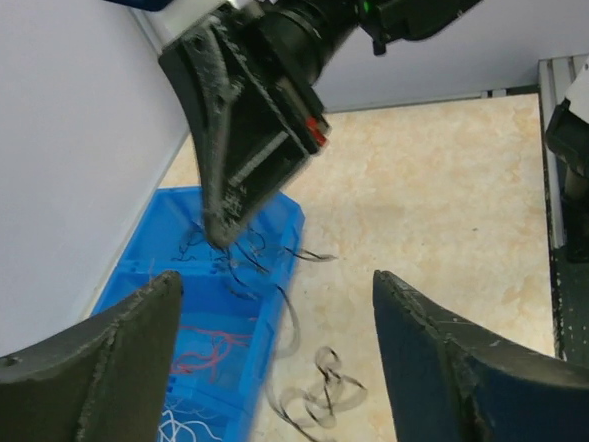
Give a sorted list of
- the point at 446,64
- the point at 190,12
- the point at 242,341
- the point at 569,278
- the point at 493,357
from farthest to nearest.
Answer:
the point at 446,64 → the point at 242,341 → the point at 569,278 → the point at 190,12 → the point at 493,357

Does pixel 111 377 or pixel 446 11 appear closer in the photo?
pixel 111 377

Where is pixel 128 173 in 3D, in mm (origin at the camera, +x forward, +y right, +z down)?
(877, -343, -98)

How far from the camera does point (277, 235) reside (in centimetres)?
70.3

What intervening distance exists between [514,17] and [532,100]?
5.39 inches

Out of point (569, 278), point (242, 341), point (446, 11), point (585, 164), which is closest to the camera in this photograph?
point (446, 11)

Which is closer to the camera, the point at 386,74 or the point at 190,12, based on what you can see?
the point at 190,12

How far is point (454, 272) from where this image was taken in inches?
22.50

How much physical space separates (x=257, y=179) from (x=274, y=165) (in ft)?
0.046

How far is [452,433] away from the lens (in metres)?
0.077

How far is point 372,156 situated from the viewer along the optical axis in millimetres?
755

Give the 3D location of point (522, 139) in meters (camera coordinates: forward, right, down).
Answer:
(0.674, 0.348, -0.125)

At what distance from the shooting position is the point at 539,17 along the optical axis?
704 mm

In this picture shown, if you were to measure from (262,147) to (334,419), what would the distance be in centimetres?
37.4

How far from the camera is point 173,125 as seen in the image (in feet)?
3.279

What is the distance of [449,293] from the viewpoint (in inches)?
21.87

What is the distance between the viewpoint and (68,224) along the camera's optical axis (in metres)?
0.750

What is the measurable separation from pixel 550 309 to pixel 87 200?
0.750 m

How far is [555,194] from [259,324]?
430mm

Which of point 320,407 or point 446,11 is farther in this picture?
point 320,407

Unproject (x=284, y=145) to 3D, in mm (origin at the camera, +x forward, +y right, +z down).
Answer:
(262, -6, -45)

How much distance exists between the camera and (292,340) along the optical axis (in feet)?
1.914

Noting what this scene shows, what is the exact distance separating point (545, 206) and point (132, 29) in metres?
0.825
